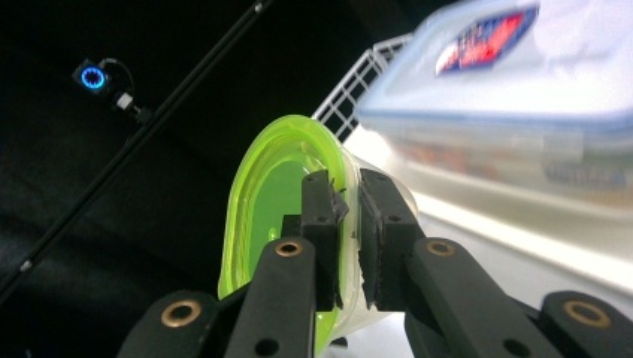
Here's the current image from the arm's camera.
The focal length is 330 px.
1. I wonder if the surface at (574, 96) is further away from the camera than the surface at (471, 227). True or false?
false
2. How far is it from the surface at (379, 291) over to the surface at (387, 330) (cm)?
39.3
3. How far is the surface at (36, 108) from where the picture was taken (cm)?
93.4
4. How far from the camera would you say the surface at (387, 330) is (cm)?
42.5
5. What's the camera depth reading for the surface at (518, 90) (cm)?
15.3
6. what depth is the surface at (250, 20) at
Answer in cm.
110.8
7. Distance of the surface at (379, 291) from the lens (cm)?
8.1
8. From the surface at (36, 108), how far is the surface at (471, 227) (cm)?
118.8
